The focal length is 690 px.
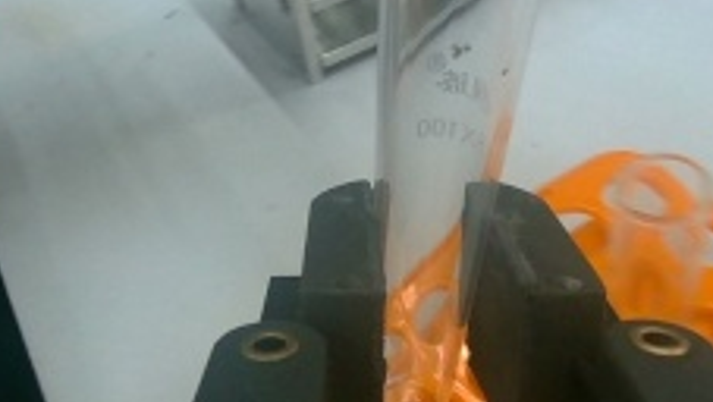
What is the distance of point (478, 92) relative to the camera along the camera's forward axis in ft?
0.239

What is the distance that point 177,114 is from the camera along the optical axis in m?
0.337

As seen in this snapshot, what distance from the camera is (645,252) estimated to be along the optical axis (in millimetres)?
177

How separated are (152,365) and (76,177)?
11.9 cm

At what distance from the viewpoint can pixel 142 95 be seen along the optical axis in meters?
0.352

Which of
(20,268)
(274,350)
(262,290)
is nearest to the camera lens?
(274,350)

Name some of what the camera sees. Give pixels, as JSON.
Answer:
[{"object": "clear glass test tube", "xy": [457, 45]}]

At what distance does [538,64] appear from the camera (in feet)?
1.070

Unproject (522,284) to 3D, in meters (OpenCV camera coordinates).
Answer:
(0.019, 0.010, 0.077)

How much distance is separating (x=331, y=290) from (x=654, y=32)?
1.015ft

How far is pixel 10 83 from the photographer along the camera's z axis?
1.246 ft

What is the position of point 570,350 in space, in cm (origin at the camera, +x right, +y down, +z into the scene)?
(2.5, 1.7, 7.7)

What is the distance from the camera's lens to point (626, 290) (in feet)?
0.569

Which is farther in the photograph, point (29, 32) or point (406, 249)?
point (29, 32)

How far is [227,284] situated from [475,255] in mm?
183

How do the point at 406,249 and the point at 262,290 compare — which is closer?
the point at 406,249

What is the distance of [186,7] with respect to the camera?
16.11 inches

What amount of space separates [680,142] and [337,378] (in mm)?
244
